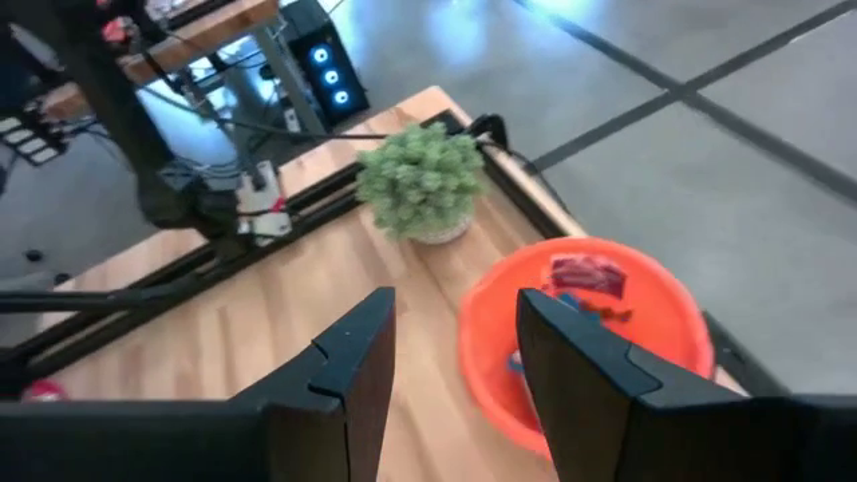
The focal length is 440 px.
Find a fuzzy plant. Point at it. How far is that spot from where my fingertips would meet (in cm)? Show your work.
Where the fingertips would meet: pixel (469, 312), depth ≈ 10.9 cm
Fuzzy plant: pixel (418, 180), depth ≈ 47.1 cm
Forward = object depth − fingertip depth = 47.1 − 10.9 = 36.2 cm
Right of the fingertips ≈ -2.0 cm
Down from the fingertips ≈ -8.1 cm
Straight-line distance = √(forward² + right² + down²) = √(36.2² + (-2.0)² + (-8.1)²) = 37.1 cm
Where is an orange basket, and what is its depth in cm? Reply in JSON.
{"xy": [664, 327], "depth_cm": 32.7}
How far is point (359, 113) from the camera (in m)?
2.31
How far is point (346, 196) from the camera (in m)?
0.65
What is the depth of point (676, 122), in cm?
170.1
